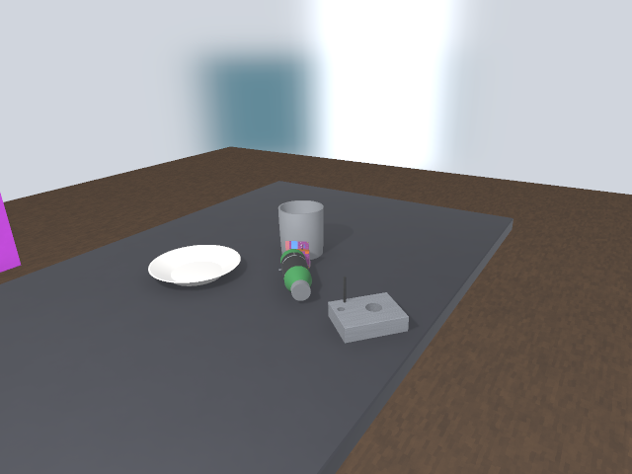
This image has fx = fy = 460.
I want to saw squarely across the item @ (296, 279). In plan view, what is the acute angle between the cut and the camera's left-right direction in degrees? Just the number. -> 8
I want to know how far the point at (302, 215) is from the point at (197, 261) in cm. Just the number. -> 22.0
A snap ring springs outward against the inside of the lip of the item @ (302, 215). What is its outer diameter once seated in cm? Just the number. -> 8.0
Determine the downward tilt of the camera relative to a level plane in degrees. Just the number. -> 22
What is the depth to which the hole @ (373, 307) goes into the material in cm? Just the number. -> 1.1
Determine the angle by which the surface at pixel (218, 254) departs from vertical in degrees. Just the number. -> 59
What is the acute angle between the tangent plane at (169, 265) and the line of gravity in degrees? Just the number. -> 62
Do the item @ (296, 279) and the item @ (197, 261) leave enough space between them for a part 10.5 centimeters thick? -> Nope
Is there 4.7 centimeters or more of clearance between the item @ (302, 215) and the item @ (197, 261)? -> Yep
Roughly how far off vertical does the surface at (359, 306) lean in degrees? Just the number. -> 89
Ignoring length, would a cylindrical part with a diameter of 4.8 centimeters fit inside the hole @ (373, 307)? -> Nope
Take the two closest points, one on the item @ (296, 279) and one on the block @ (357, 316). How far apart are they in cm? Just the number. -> 4.4
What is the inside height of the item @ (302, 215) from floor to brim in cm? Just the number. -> 9.0
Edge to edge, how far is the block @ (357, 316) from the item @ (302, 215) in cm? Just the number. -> 20.0
